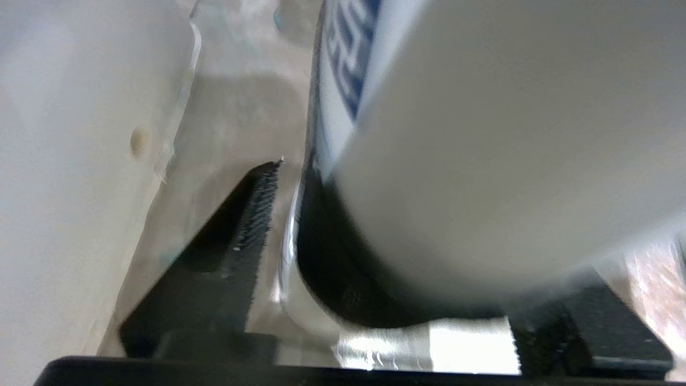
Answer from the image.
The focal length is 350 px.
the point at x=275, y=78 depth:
0.303 m
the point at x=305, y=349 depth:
0.230 m
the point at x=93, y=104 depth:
0.174 m
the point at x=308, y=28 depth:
0.332 m
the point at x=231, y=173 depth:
0.264 m
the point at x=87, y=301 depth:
0.195 m
